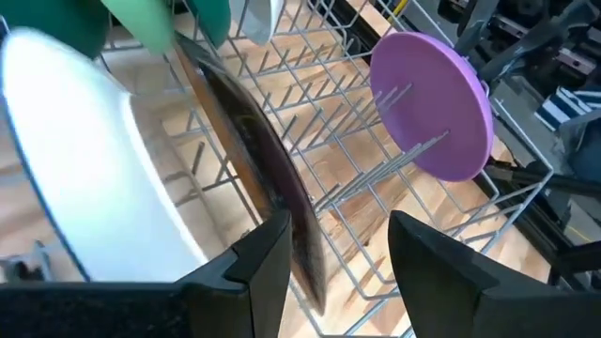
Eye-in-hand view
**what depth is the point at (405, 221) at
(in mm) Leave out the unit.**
92

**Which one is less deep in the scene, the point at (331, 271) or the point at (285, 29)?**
point at (331, 271)

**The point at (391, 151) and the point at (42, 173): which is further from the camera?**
point at (391, 151)

